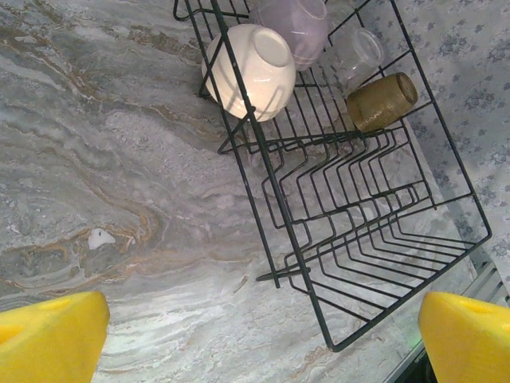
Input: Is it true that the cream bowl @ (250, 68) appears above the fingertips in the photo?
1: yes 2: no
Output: 1
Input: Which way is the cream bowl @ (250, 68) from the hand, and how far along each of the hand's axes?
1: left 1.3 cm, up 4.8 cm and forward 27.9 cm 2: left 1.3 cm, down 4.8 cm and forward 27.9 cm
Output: 1
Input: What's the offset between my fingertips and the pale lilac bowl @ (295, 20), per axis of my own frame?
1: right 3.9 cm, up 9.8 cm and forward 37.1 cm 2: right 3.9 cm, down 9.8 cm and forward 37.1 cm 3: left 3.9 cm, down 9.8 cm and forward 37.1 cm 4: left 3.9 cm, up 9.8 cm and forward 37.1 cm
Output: 1
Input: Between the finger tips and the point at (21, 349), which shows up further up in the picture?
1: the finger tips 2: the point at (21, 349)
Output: 1
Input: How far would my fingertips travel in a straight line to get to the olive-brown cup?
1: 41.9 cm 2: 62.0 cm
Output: 1
